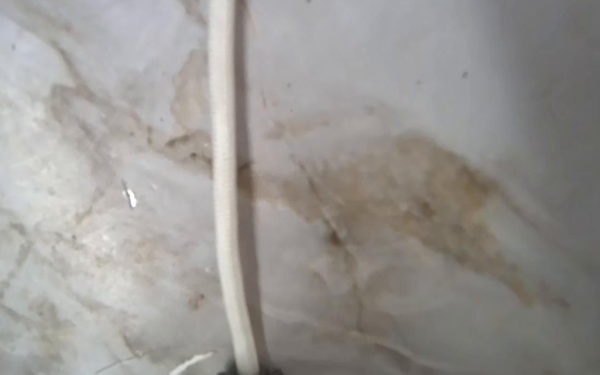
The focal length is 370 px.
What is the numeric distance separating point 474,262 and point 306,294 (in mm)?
39

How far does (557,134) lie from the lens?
0.087 m

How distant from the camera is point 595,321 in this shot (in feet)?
0.323

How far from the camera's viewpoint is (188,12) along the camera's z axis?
0.074 metres

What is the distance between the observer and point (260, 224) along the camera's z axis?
0.086 meters

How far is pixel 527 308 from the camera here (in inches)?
3.79

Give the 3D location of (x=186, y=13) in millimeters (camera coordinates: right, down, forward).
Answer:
(-24, -34, 74)

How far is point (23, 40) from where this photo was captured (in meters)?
0.071

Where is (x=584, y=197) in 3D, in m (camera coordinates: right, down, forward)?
(0.062, 0.002, 0.091)

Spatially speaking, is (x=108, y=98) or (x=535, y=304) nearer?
(x=108, y=98)

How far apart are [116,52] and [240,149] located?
3.3cm

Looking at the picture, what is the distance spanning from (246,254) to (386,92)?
0.046 meters

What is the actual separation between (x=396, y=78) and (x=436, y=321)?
0.181 feet

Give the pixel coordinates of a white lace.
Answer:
[223, 109]

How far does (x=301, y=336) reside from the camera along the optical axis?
0.307 feet

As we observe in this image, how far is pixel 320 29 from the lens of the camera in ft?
0.252
